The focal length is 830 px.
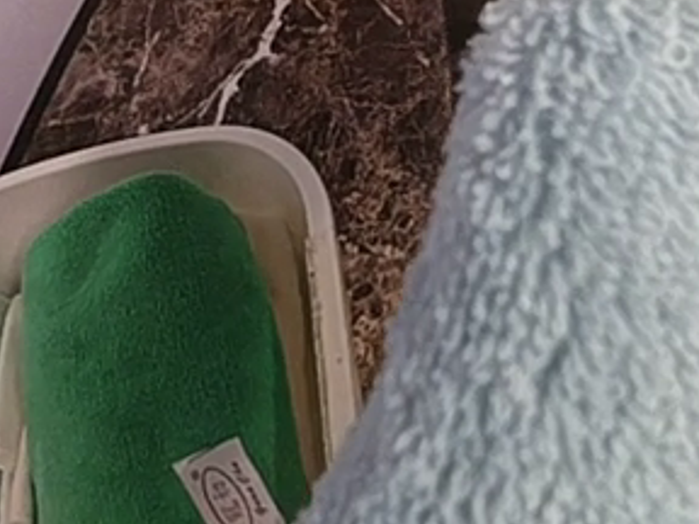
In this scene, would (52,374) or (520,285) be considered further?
(52,374)

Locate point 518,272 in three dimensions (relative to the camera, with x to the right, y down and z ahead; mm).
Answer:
(12, 1, 60)

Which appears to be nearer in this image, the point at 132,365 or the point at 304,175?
the point at 132,365

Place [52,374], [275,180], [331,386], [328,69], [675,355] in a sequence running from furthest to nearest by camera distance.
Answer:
[328,69]
[275,180]
[52,374]
[331,386]
[675,355]

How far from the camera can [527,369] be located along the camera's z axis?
0.193 feet

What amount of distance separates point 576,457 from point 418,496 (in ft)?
0.04

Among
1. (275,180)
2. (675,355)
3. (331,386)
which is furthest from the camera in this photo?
(275,180)

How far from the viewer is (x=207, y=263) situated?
29.3cm

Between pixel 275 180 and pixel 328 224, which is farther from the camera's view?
pixel 275 180

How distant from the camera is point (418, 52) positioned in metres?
0.44

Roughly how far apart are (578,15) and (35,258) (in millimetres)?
286

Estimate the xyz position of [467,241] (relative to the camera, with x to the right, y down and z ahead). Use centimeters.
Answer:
(0.9, -0.2, 6.2)

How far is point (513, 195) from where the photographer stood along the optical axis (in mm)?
60

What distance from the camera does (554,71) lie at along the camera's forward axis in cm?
5.8

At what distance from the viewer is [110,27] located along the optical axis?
0.53 metres

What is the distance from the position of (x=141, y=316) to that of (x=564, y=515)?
0.24 meters

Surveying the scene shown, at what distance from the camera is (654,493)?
0.06 meters

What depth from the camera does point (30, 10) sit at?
53.2cm

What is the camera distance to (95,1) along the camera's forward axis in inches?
22.42

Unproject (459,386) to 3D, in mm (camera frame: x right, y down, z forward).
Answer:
(8, 9, 61)

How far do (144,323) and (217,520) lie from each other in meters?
0.07
